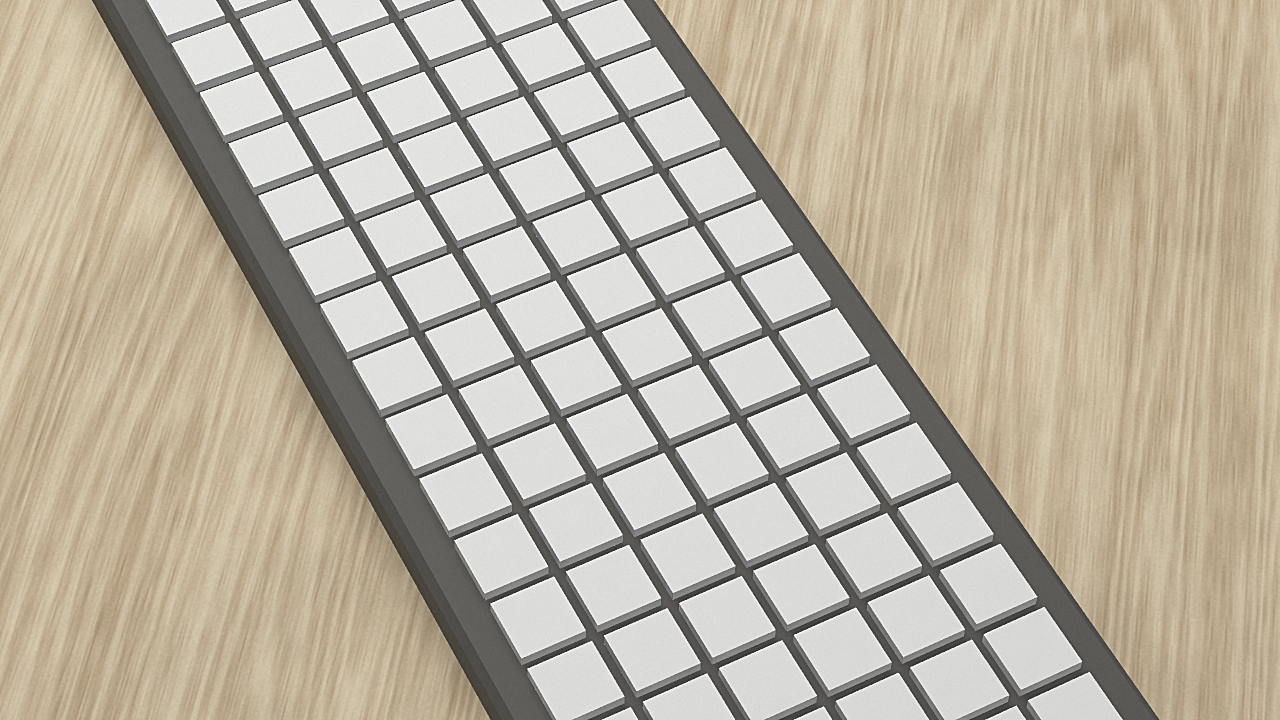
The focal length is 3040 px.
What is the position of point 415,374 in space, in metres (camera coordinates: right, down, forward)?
(-0.053, 0.003, 0.722)

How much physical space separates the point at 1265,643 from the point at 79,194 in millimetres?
315

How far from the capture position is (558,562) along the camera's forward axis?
0.693 metres

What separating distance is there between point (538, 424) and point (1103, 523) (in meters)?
0.136

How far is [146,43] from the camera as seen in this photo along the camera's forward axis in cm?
78.7

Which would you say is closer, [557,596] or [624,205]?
[557,596]

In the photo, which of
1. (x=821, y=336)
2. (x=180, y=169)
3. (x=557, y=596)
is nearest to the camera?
(x=557, y=596)

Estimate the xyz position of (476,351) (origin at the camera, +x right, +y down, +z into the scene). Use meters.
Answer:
(-0.039, -0.002, 0.726)

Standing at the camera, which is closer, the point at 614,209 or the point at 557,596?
the point at 557,596

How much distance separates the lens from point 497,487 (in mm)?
703

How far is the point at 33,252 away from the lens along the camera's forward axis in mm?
764

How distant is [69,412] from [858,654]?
20.2cm

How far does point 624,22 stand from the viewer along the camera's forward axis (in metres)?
0.790

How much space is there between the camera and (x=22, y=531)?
0.714 m

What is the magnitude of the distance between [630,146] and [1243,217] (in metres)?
0.158

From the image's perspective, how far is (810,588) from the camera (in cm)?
68.7

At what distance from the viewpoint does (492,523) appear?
0.700m

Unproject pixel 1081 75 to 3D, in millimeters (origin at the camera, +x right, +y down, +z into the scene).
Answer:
(117, -75, 804)

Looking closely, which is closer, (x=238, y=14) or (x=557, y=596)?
(x=557, y=596)

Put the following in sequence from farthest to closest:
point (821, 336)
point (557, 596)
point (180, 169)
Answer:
point (180, 169)
point (821, 336)
point (557, 596)

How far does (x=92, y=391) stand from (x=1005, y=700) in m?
0.234

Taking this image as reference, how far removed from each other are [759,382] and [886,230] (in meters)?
0.072

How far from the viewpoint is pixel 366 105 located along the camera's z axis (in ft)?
2.545
